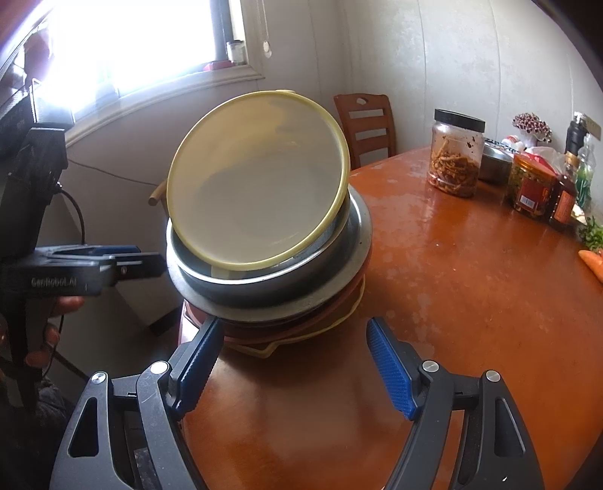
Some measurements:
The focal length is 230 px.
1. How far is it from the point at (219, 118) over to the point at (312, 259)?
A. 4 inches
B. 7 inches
A
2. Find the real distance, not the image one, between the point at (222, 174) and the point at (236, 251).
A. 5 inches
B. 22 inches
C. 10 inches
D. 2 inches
D
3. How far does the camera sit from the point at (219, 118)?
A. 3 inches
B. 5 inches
B
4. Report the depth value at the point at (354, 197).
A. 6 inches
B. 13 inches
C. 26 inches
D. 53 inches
A
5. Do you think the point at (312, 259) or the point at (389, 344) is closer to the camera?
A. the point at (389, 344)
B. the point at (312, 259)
A
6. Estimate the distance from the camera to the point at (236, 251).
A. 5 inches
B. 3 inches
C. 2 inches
A
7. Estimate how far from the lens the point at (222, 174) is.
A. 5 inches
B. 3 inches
A
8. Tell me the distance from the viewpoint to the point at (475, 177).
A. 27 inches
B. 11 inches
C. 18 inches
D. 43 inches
B
